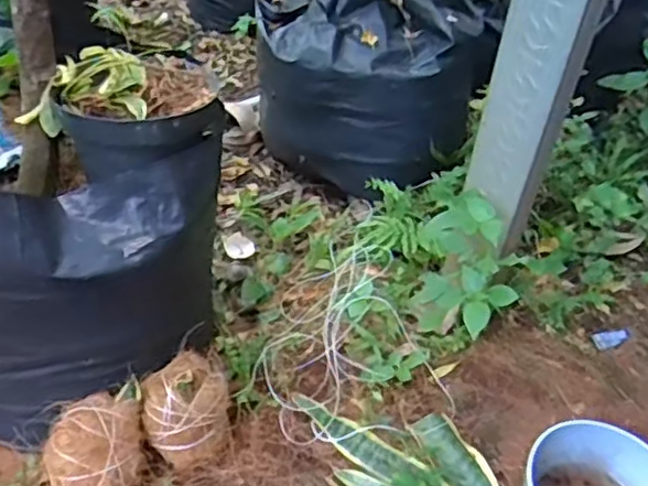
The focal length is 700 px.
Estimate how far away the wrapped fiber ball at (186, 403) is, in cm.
70.5
